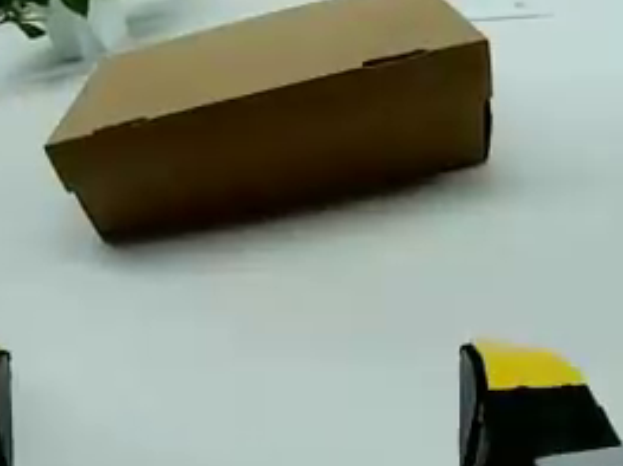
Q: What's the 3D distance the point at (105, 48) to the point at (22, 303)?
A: distance from the point at (105, 48) to the point at (22, 303) is roughly 57.2 cm
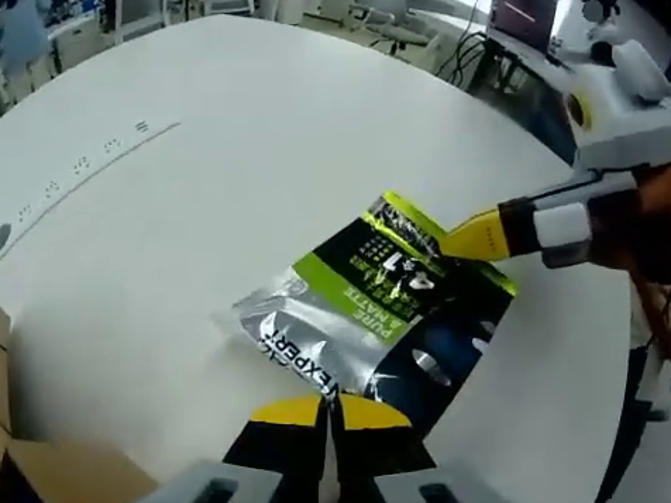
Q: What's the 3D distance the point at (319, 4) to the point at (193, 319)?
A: distance from the point at (319, 4) to the point at (193, 319) is roughly 450.8 cm
